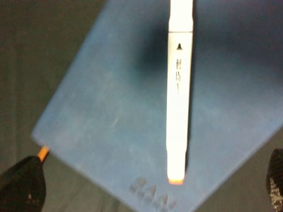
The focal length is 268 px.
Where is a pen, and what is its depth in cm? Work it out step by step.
Pixel: (179, 101)
Edge pixels: (166, 91), (189, 92)
Size in pixels = sqrt((189 - 166)^2 + (92 - 91)^2) = 23 px
True size ≈ 1.5 cm
Distance = focal length * true size / size in pixels = 268 * 1.5 / 23 = 17.5 cm
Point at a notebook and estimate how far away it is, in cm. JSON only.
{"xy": [106, 114], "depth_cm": 20.5}
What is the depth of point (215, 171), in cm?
18.6
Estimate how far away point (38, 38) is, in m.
0.212
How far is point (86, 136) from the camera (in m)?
0.217
